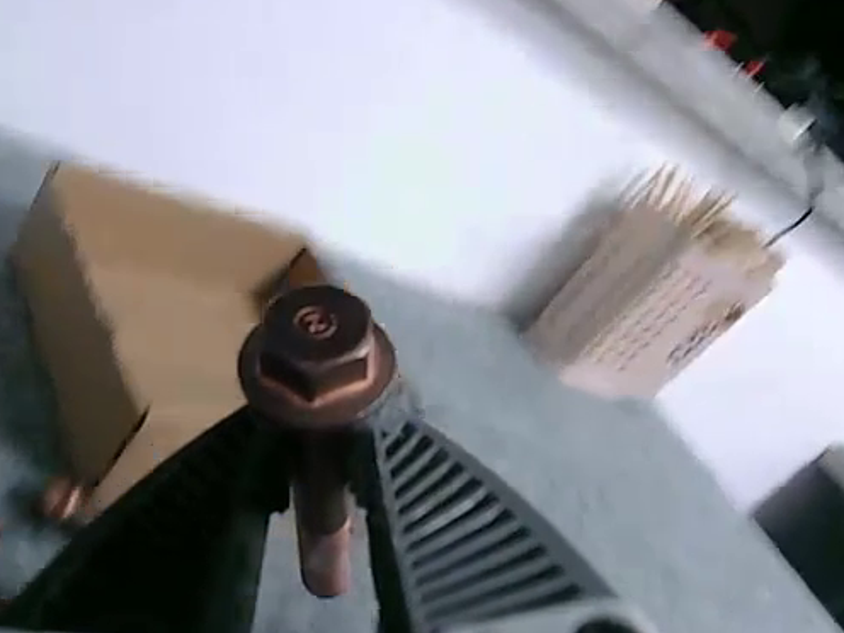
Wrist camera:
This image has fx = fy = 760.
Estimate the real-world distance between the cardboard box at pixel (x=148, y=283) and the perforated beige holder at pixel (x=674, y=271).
41.5 cm.

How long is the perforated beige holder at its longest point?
19.6 cm.

